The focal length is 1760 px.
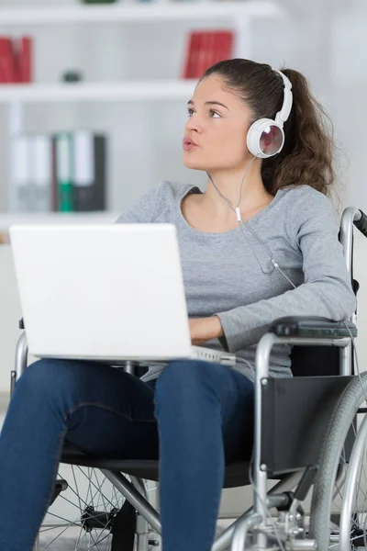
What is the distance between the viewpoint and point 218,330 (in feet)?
9.13

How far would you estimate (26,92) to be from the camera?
708 cm

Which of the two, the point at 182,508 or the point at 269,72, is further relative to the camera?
the point at 269,72

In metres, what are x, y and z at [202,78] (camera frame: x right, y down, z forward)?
(0.04, -0.39, 3.47)

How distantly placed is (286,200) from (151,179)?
4607 mm

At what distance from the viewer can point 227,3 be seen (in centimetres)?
681

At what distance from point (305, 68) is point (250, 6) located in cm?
94

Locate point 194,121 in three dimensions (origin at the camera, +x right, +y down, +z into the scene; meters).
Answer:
(0.02, -0.29, 3.31)

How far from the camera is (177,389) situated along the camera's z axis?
2.50 meters

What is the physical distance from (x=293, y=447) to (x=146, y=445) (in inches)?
13.8

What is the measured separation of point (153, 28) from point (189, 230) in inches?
184

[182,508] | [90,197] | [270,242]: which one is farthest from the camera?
[90,197]

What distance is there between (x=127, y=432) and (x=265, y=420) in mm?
395

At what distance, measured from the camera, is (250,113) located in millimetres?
3377

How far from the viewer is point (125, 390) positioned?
2.88m

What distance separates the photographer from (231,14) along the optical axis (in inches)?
268

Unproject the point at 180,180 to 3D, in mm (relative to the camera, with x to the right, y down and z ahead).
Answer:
(-14, -421, 7828)

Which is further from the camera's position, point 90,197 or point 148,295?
point 90,197

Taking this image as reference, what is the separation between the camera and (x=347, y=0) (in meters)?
7.63

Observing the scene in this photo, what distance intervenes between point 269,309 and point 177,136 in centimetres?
511

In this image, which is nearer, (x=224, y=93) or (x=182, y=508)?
(x=182, y=508)

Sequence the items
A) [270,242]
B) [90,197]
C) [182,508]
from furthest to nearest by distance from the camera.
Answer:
[90,197] > [270,242] > [182,508]
